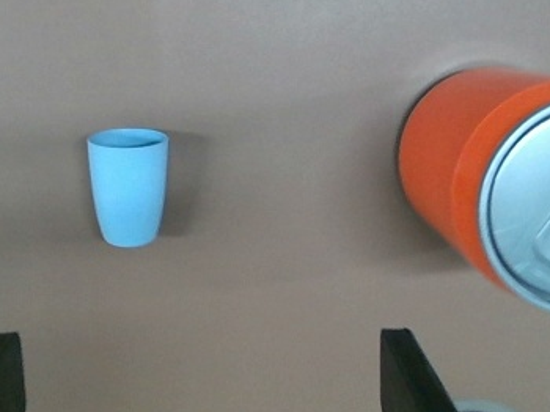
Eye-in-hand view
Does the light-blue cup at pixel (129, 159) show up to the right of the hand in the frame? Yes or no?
No
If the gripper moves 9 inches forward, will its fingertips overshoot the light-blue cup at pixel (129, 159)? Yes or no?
No
